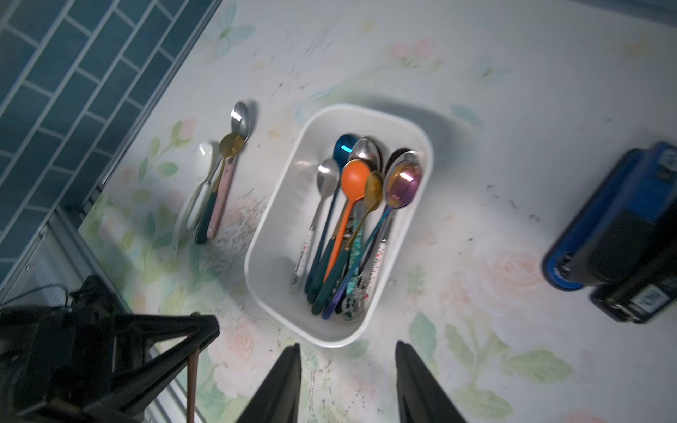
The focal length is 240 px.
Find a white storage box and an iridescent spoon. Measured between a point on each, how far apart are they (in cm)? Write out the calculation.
White storage box: pixel (287, 216), depth ≈ 33.9 cm
Iridescent spoon: pixel (405, 177), depth ≈ 28.2 cm
Gap across the image ≈ 15.8 cm
Depth gap = 33.9 − 28.2 = 5.7 cm
Total distance = √(gap across the image² + depth gap²) = √(15.8² + 5.7²) = 16.8 cm
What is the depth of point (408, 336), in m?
0.285
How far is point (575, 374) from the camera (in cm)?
23.7
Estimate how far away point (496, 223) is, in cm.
28.1
